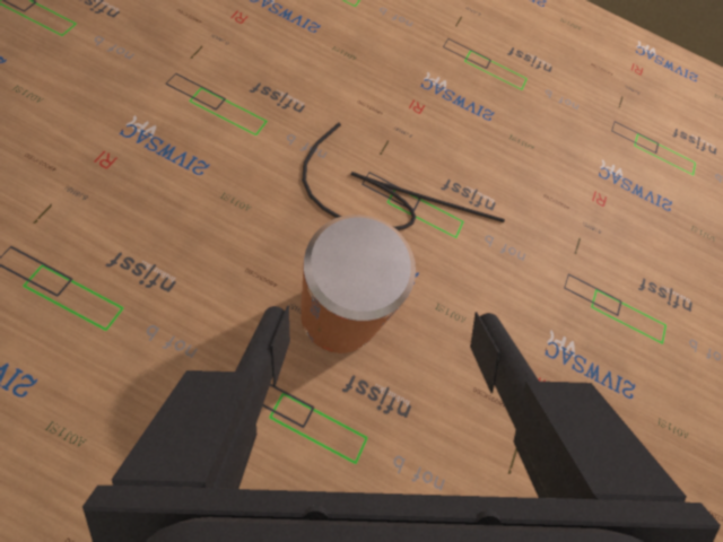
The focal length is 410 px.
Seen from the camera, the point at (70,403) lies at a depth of 11.7 in.
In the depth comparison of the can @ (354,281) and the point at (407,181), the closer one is the can @ (354,281).
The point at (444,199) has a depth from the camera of 16.0 in.
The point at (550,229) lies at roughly 16.2 in from the camera.
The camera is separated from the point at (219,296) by 13.4 in.
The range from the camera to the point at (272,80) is 16.7 in.
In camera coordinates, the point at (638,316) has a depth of 15.5 in.
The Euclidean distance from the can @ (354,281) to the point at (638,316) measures 12.4 in.
